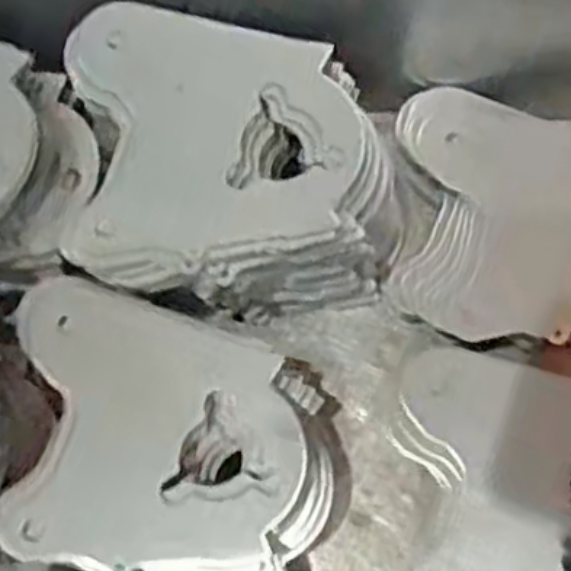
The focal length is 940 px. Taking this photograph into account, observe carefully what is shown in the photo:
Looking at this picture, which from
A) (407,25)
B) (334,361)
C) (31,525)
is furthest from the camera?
(334,361)

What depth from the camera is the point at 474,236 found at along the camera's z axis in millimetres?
505

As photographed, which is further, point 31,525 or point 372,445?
point 372,445

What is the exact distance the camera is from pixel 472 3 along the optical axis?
1.519ft

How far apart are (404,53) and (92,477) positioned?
27.6 cm

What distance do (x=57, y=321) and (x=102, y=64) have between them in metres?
0.130

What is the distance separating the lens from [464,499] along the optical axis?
0.457m

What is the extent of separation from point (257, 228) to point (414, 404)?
12.5 cm

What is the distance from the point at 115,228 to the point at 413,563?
21.7cm

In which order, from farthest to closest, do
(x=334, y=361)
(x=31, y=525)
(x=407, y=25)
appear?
(x=334, y=361), (x=407, y=25), (x=31, y=525)

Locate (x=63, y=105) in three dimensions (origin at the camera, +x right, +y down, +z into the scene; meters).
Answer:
(-0.116, -0.094, 0.505)

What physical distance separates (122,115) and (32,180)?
0.054 m

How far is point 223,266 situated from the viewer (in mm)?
447

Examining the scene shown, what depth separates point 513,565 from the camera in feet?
1.458

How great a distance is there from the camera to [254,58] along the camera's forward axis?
0.465 metres

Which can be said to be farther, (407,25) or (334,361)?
(334,361)

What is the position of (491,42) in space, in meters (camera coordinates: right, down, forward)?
(0.109, -0.128, 0.497)

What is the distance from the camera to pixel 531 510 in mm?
449

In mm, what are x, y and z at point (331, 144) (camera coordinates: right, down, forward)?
(23, -68, 458)

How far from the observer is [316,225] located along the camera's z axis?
0.441 m

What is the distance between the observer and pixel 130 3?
483 millimetres

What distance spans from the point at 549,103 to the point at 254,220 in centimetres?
21.6

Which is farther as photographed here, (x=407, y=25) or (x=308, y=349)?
(x=308, y=349)
